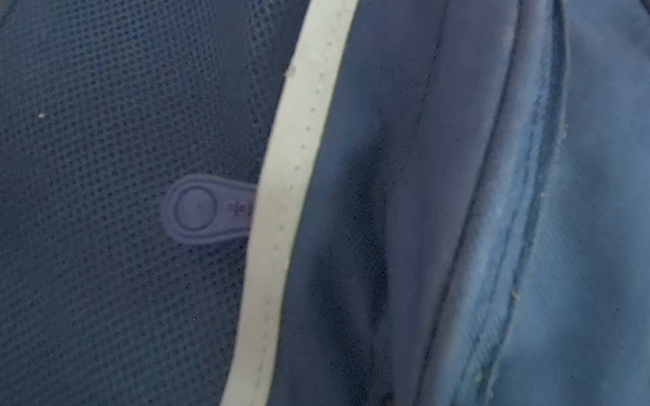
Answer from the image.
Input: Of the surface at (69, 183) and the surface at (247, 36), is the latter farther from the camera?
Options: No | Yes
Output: No
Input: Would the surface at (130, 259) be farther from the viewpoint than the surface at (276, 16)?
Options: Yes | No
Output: Yes
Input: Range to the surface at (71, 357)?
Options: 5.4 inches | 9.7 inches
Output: 5.4 inches
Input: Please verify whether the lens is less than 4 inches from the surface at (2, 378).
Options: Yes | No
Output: No
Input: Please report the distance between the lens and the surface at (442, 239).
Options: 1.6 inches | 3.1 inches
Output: 3.1 inches
